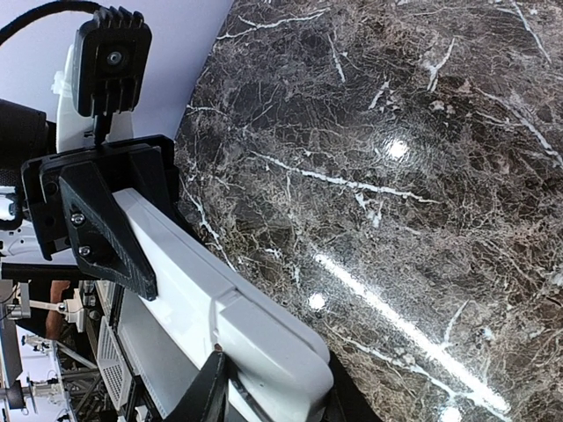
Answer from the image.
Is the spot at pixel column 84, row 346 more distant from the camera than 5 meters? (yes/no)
No
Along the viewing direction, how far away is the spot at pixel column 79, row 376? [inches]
I'd estimate 106.3 inches.
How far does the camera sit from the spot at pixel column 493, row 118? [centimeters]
The spot at pixel column 493, row 118 sits about 22.0 centimeters away.
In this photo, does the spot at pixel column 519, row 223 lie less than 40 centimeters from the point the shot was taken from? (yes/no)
Yes
